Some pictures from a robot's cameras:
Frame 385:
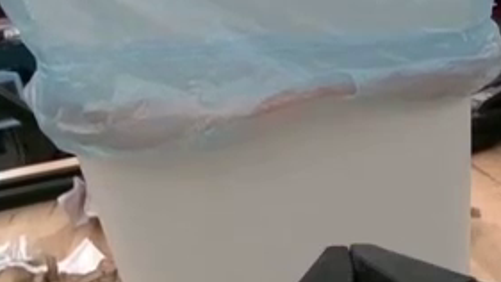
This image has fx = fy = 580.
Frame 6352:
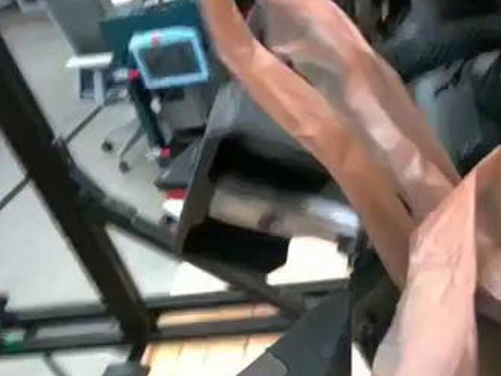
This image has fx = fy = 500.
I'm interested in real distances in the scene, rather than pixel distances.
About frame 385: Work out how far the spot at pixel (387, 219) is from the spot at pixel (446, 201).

3.0 cm

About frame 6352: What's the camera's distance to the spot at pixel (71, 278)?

234.7 cm

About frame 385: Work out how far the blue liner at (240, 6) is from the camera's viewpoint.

22.8 cm

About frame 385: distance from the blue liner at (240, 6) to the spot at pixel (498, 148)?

51.8 cm

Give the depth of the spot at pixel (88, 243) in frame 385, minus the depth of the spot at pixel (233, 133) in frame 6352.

48.6 cm

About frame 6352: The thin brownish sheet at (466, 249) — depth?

8.4 cm

